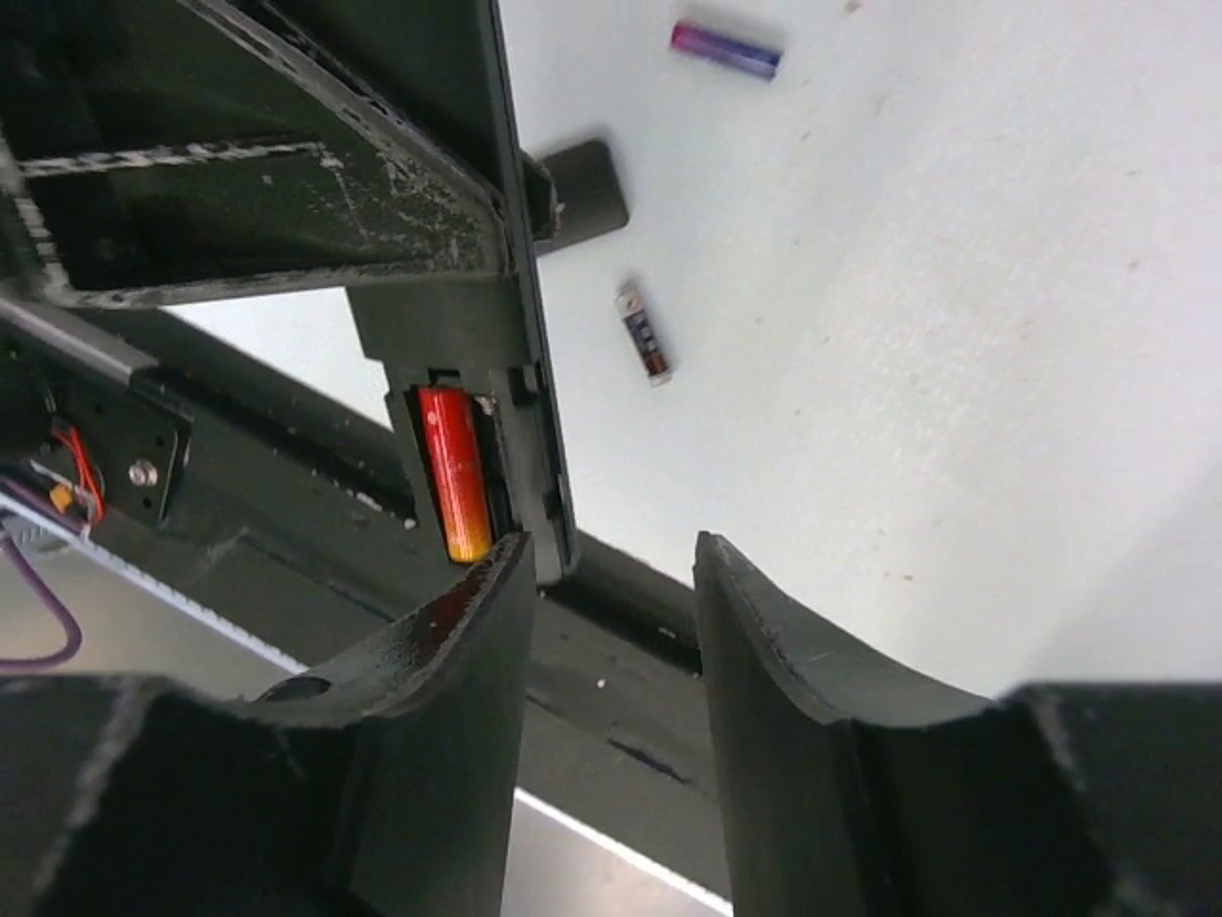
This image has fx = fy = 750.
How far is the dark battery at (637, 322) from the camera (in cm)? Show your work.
True span ≈ 4.6 cm
Opposite edges: (622, 283), (661, 381)
Span in pixels = sqrt((661 - 622)^2 + (381 - 283)^2) = 105 px
Depth = focal length * true span / span in pixels = 750 * 4.6 / 105 = 32.9 cm
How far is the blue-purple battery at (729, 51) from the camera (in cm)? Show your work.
True span ≈ 4.3 cm
Opposite edges: (672, 32), (778, 68)
Span in pixels = sqrt((778 - 672)^2 + (68 - 32)^2) = 112 px
Depth = focal length * true span / span in pixels = 750 * 4.3 / 112 = 28.8 cm
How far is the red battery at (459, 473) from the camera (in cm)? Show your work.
True span ≈ 1.1 cm
Opposite edges: (431, 478), (482, 469)
Span in pixels = sqrt((482 - 431)^2 + (478 - 469)^2) = 52 px
Depth = focal length * true span / span in pixels = 750 * 1.1 / 52 = 15.9 cm
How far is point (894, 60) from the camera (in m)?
0.276
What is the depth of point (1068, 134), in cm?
27.0
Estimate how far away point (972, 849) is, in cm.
4.0
